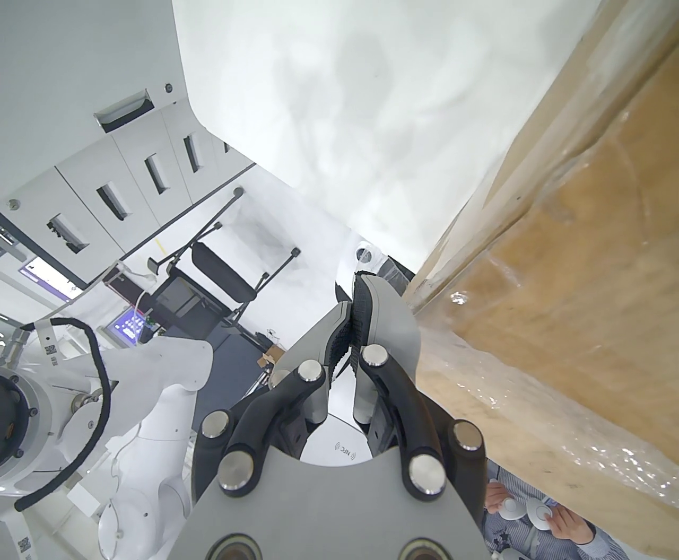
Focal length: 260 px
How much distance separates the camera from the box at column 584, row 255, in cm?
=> 5.7 centimeters.
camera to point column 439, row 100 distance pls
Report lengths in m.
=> 0.187 meters.
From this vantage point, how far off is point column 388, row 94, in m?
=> 0.203 meters.
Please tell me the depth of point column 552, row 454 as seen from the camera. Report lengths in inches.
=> 5.6 inches.
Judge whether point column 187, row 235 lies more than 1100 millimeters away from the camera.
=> Yes.
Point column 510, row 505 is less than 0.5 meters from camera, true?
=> No.
